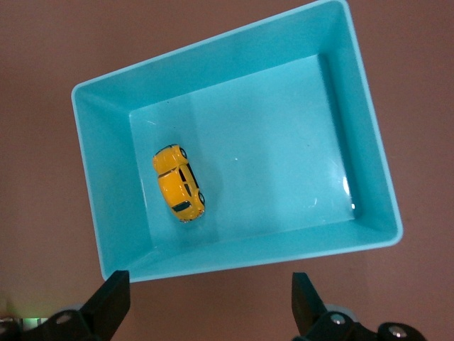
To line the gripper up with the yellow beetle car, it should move 57 millimeters left and 33 millimeters up.
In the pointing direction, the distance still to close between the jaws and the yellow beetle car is 196 millimeters.
